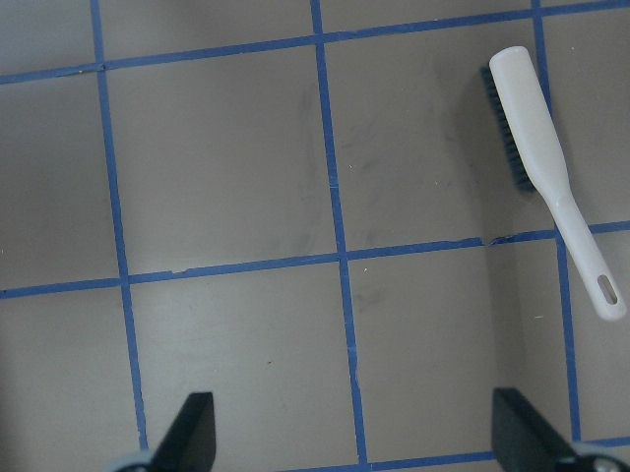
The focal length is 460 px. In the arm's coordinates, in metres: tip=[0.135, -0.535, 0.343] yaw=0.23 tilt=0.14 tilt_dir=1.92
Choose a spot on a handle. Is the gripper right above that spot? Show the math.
Handle: pixel (600, 284)
Where the gripper would land: (336, 299)
Gap right in the picture ≈ 0.238 m
Gap up in the picture ≈ 0.017 m
Picture right, in the arm's axes = (cos(yaw), sin(yaw)) = (cos(0.23), sin(0.23)) = (0.974, 0.228)
Picture up, in the arm's axes = (-sin(yaw), cos(yaw)) = (-0.228, 0.974)
Move = gap right × picture right + gap up × picture up = 0.238 × (0.974, 0.228) + 0.017 × (-0.228, 0.974) = (0.228, 0.071) m
Target = tip + move = (0.135, -0.535) + (0.228, 0.071) = (0.363, -0.464) m
Length of the move = √(0.228² + 0.071²) = 0.239 m
Lined up (within 0.02 m)? 0.239 ≥ 0.02, so no
